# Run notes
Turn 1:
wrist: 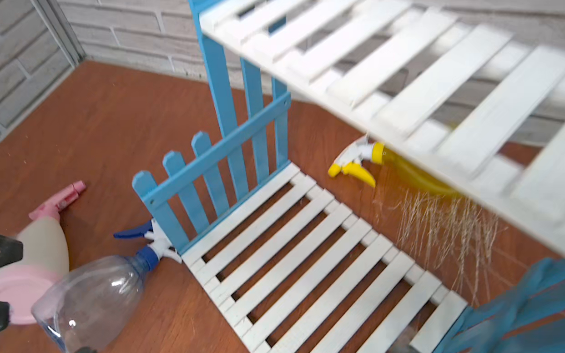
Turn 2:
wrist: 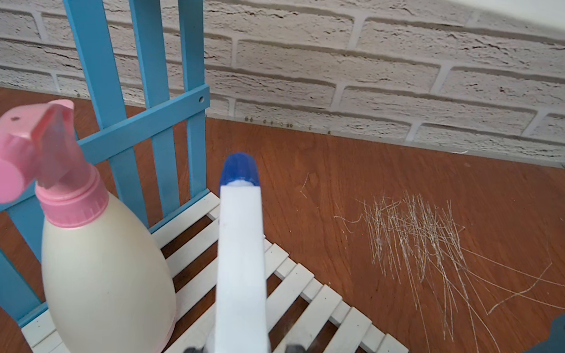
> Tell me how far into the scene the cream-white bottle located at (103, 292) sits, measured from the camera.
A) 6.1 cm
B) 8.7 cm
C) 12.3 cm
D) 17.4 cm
D
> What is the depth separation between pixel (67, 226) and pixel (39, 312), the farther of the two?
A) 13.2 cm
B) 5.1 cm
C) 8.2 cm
C
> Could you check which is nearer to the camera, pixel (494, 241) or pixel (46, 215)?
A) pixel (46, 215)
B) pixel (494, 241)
A
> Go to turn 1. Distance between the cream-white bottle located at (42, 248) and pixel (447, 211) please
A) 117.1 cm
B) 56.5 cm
B
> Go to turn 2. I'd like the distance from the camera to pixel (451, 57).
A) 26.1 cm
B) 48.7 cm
B
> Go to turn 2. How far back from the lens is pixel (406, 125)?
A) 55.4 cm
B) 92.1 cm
A
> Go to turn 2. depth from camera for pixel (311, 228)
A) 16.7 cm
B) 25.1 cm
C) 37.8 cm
C
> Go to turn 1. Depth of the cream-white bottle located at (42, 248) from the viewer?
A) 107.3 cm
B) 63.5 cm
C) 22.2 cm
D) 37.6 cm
D
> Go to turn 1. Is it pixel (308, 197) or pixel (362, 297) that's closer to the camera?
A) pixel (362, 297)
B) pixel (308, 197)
A
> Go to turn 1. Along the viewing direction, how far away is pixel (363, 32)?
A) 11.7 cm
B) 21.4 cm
B
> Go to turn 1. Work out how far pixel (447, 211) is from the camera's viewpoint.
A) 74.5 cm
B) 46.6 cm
B
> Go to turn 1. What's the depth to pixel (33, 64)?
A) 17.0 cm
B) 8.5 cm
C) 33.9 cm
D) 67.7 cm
D
